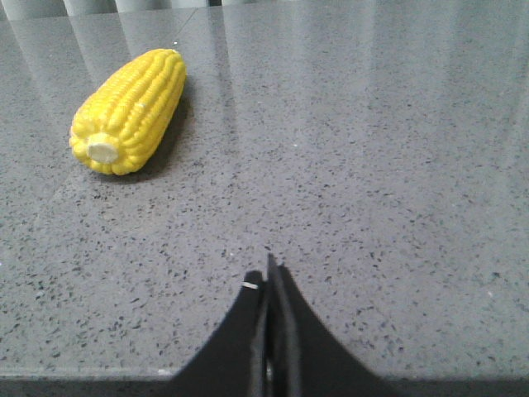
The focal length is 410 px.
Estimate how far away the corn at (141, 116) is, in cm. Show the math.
True size ≈ 5.1 cm
Opposite edges: (102, 84), (163, 135)
Size in pixels = sqrt((163 - 102)^2 + (135 - 84)^2) = 80 px
Depth = focal length * true size / size in pixels = 410 * 5.1 / 80 = 26.1 cm
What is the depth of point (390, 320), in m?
0.16
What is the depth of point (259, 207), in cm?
22.5
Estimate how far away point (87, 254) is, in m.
0.20
